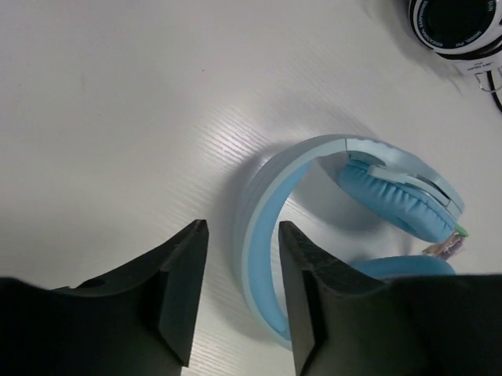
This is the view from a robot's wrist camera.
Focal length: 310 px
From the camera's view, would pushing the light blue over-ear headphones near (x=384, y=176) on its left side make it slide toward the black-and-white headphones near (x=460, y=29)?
Yes
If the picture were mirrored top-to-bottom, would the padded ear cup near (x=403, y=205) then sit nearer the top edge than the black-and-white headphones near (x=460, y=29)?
Yes
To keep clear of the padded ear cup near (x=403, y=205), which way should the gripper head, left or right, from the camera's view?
Left
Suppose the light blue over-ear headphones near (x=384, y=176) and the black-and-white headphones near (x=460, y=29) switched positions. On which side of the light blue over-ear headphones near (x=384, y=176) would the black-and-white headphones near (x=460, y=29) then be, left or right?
Left
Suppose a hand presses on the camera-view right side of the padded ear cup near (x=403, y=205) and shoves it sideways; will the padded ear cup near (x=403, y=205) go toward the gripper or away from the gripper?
Toward the gripper
